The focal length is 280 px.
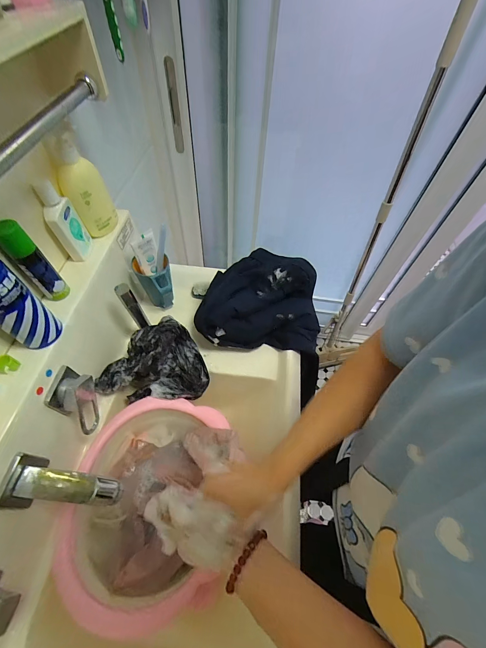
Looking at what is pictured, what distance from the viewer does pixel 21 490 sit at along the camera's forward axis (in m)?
0.344

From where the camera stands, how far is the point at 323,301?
1.363 meters

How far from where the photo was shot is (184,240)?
1113 millimetres

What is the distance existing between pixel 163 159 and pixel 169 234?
10.49 inches

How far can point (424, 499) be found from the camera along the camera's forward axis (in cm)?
21.4

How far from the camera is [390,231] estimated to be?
3.471ft

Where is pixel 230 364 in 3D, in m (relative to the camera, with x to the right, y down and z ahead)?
(-0.026, 0.083, 0.580)

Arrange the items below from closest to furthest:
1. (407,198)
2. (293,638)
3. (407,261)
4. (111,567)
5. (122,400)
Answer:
1. (293,638)
2. (111,567)
3. (122,400)
4. (407,198)
5. (407,261)

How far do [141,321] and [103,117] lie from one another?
57.5 cm

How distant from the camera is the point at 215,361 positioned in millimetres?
579

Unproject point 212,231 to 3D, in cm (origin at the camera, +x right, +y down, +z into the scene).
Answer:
(-12.5, -37.4, 114.2)

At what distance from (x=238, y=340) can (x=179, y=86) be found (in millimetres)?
664

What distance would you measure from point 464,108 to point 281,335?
78.2 cm

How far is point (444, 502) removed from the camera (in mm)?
195

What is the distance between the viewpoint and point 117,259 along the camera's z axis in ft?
1.824

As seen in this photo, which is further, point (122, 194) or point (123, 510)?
point (122, 194)

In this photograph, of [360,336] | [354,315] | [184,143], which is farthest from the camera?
[360,336]

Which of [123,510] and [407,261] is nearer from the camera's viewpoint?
[123,510]

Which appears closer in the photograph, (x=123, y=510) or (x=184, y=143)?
(x=123, y=510)

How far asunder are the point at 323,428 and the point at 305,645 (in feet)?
0.600

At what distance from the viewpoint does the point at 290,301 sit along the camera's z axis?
57.1 cm

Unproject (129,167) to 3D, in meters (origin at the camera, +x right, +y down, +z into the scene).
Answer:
(-0.344, -0.475, 0.849)

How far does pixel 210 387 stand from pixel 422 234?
987 mm
